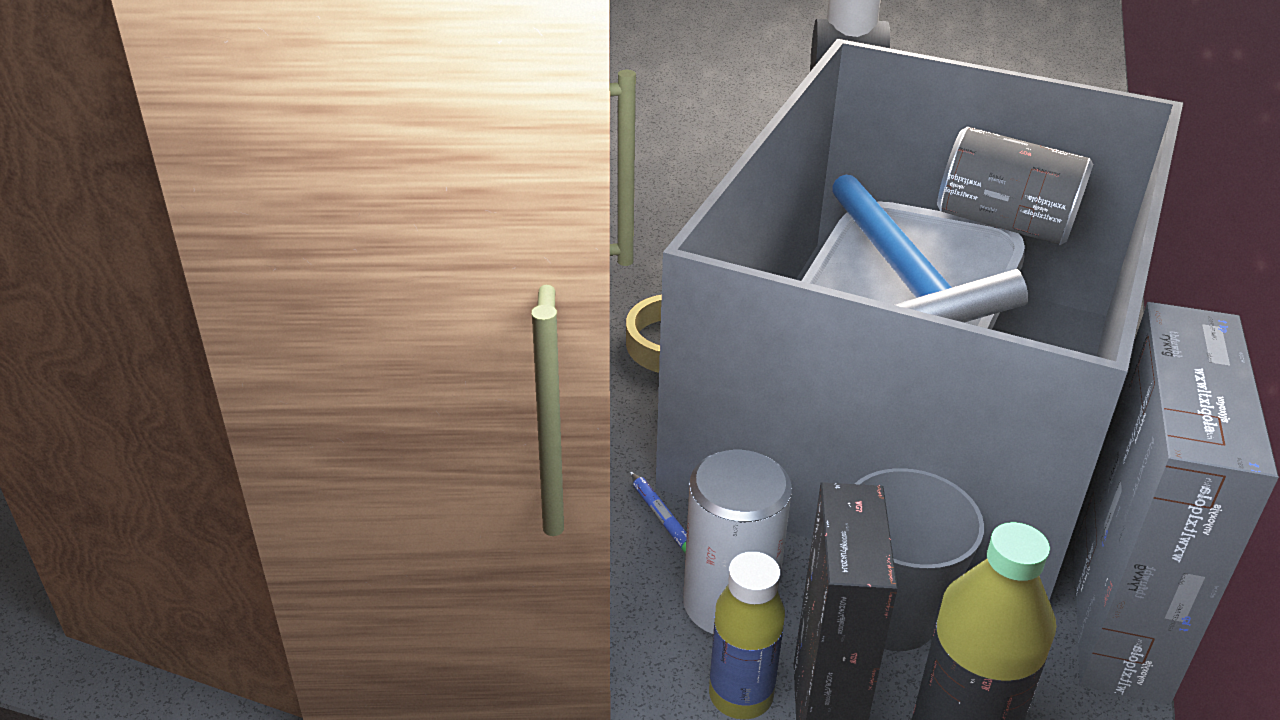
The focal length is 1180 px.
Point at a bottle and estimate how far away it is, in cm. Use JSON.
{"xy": [991, 634], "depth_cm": 64.2}
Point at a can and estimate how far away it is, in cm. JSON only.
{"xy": [731, 523], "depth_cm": 74.3}
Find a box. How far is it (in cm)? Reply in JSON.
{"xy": [845, 604], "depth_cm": 64.1}
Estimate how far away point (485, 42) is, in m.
0.472
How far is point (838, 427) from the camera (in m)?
0.818
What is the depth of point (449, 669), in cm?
71.5
